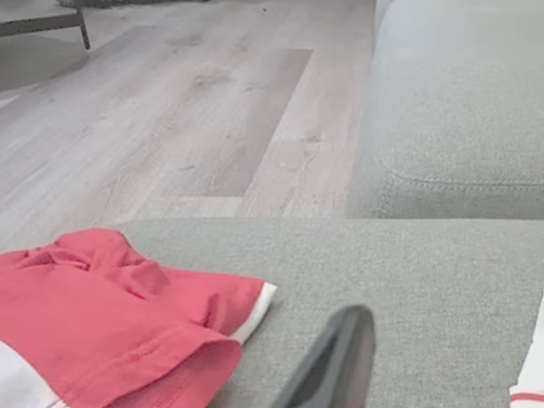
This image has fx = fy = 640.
Work out how far point (231, 172) is from the camera's viewpoint. Report lengths in centimeters. about 153.9cm
i need the depth for point (540, 94)
Report lengths in centimeters. about 75.7cm
I want to know how far point (40, 53) is from the camera. Report lengths in centimeters. about 253.4cm
Estimate how far from the lens point (397, 139) is. Report lengths in centimeters. about 72.2cm
